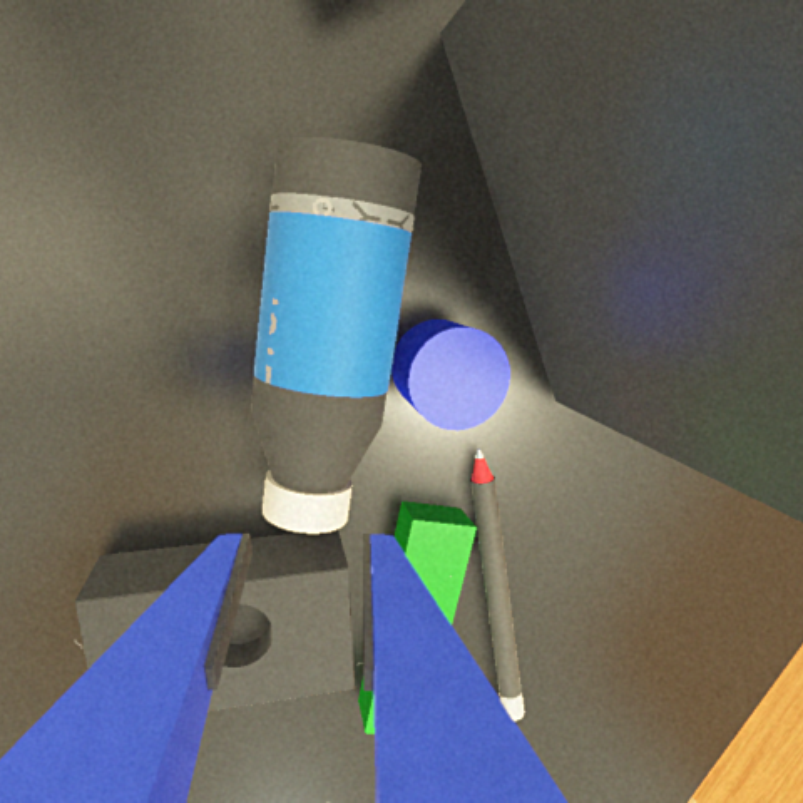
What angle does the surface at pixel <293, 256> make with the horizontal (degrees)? 41
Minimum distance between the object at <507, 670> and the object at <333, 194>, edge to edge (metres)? 0.048
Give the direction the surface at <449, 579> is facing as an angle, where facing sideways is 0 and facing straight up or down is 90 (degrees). 90
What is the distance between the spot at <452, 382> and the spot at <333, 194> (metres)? 0.073
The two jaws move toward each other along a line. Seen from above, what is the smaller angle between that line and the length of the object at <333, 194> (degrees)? 82
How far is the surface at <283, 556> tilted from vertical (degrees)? 0
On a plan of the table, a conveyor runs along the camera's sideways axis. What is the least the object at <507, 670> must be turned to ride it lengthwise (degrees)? 81
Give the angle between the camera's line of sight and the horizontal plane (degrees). 71
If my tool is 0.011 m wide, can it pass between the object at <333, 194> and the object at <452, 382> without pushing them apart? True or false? False.
